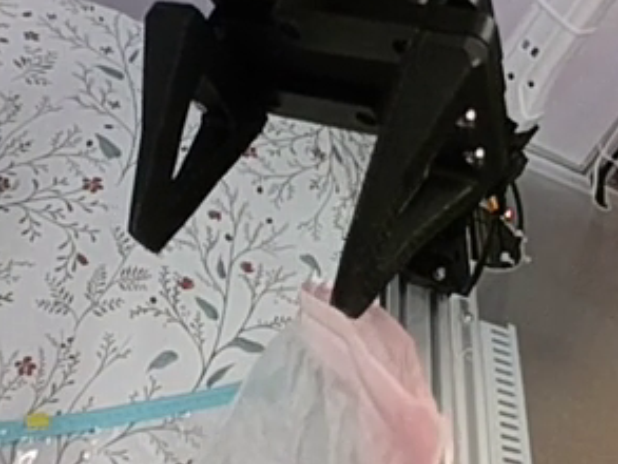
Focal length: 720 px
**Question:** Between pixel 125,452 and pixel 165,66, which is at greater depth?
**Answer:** pixel 125,452

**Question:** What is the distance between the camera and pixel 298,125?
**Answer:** 730 mm

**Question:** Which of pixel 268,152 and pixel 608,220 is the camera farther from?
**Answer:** pixel 608,220

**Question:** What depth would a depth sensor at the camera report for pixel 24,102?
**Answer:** 598 mm

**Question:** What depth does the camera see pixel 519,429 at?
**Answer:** 554 mm

